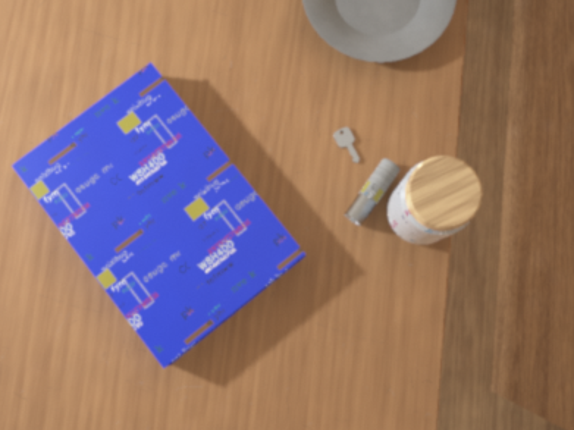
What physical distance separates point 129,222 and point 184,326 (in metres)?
0.114

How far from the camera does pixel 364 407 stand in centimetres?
53.2

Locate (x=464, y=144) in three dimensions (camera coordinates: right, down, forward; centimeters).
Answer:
(47.2, -18.7, 144.6)

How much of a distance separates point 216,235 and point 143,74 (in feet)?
0.592

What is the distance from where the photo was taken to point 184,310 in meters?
0.526

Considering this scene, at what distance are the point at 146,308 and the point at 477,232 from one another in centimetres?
108.3

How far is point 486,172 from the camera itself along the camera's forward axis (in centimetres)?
143.2

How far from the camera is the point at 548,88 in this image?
119.0 cm

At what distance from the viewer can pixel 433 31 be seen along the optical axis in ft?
1.869

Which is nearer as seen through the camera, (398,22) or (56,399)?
(56,399)

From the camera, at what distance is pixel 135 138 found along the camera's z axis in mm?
553

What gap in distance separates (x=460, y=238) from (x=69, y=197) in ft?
3.569

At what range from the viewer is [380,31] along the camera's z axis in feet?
1.917

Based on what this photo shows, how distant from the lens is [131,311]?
52.8 centimetres

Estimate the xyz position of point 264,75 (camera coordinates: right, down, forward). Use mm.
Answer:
(-23, -147, 587)
